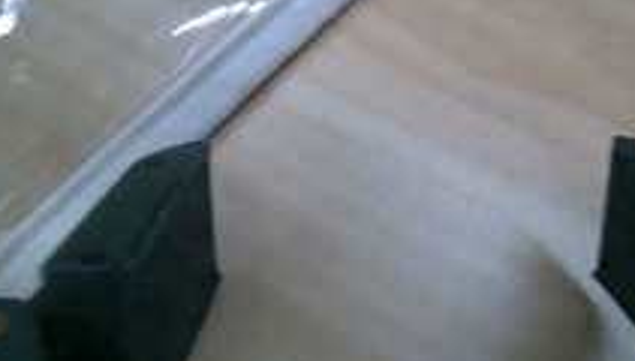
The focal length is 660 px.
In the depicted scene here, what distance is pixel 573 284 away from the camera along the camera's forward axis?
117mm

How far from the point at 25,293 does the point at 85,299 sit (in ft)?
0.125

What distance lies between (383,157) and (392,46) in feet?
0.090

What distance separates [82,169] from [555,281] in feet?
0.294

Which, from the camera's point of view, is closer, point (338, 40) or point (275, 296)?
point (275, 296)

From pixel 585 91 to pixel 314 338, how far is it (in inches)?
3.03

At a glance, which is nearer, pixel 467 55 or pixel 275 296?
pixel 275 296

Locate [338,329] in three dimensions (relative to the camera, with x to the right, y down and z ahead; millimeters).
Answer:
(4, 25, 114)

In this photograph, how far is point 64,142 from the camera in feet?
0.419

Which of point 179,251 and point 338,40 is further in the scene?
point 338,40

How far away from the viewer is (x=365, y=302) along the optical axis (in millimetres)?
116

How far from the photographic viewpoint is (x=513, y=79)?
0.449ft

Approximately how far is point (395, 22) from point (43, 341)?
10.1 centimetres

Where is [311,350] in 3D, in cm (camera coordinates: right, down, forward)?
(-0.1, 2.8, 11.2)

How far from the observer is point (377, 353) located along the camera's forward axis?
0.367ft

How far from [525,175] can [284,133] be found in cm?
4.8

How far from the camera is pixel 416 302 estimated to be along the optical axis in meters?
0.116

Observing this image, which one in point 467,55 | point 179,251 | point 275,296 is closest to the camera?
point 179,251

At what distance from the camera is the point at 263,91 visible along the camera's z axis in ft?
0.440

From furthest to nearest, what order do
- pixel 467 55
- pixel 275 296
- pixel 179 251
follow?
pixel 467 55, pixel 275 296, pixel 179 251

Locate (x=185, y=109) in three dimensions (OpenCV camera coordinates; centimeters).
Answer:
(-2.6, -1.4, 13.2)

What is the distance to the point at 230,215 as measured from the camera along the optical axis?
0.123 m

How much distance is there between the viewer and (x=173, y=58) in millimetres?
137
